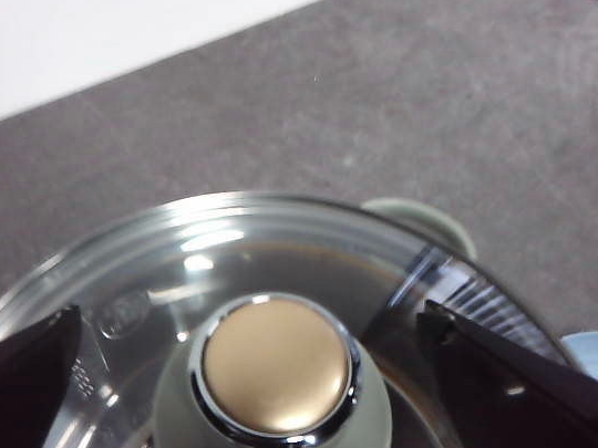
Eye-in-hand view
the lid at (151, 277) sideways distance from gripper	0.046 m left.
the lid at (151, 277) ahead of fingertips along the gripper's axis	0.091 m.
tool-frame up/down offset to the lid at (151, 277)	0.035 m down.
